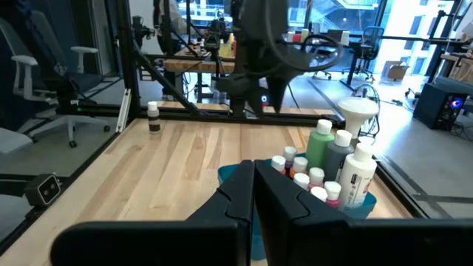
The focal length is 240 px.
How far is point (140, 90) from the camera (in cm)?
81.9
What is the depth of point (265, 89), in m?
0.405
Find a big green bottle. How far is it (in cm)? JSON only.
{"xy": [321, 137], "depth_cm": 47.7}
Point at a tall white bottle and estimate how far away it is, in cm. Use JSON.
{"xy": [357, 174], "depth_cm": 39.6}
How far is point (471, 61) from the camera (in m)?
2.513
